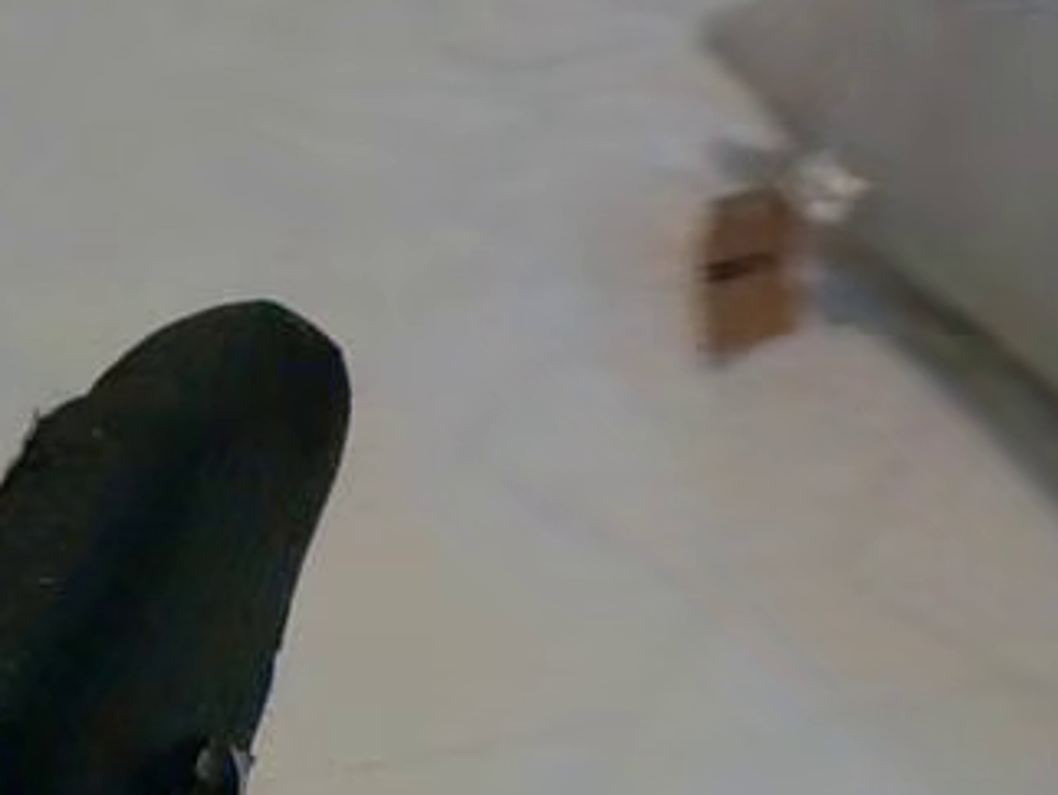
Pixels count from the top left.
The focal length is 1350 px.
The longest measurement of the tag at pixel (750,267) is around 47 mm.
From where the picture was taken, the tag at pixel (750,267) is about 395 mm away.
